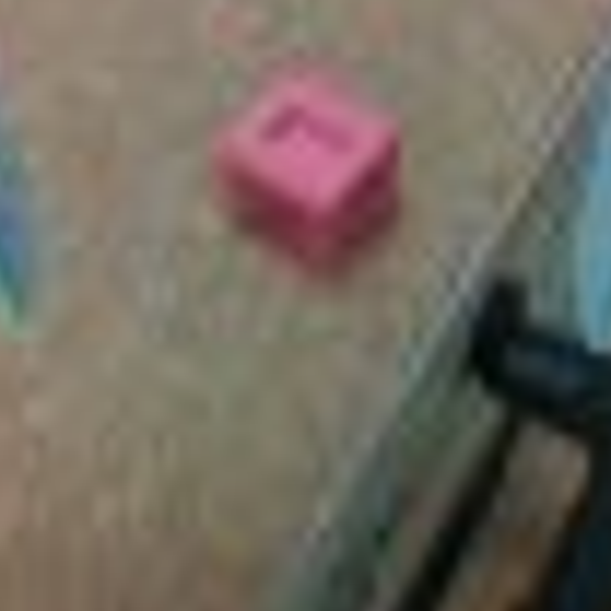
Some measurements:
Query: Farther one, pixel (299, 393) or pixel (581, 111)? Reply in plain English.
Result: Pixel (581, 111) is farther.
Query: Who is nearer to the camera, pixel (99, 581) or pixel (193, 76)? Reply in plain English.
Result: Pixel (99, 581), it seems.
Query: how far away is pixel (581, 111) from pixel (299, 393)
Reply in plain English.
Result: I get 0.141 meters.
Query: If I drew a straight line from pixel (99, 581) to pixel (464, 358), how long would it be? Reply in plain English.
Result: Just about 0.148 meters.
Query: Next: pixel (464, 358) or pixel (417, 381), which is closer to the camera? Reply in plain English.
Result: Closer: pixel (417, 381)
Query: How much distance lies between pixel (193, 76) and pixel (417, 381), point to point? Reply in plain English.
Result: About 0.120 meters apart.
Query: What is the depth value of pixel (41, 29)? Reply in plain English.
Result: Its depth is about 0.392 meters.
